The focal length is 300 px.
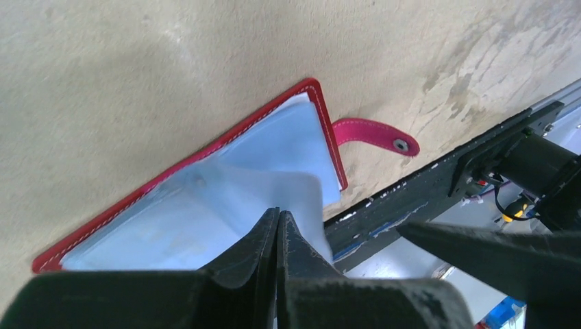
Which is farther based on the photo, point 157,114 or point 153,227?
point 153,227

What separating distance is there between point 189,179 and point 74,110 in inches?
2.16

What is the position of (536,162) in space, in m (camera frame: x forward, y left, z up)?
(0.336, -0.279, 0.006)

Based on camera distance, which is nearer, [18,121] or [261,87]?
[18,121]

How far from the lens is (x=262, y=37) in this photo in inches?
4.92

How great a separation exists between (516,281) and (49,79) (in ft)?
0.65

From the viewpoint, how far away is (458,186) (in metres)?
0.36

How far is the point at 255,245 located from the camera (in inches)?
3.75

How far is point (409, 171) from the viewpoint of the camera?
0.29 metres

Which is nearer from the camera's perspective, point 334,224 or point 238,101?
point 238,101

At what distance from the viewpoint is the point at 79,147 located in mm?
112

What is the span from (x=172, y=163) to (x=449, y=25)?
185 millimetres

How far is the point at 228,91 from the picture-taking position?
13.2cm

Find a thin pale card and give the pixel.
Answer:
(301, 195)

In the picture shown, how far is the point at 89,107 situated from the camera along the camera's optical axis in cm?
10.6

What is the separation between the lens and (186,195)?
14.9 centimetres

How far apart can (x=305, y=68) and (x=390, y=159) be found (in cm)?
13.7

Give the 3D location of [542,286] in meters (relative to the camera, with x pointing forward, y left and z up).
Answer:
(0.123, -0.105, -0.050)
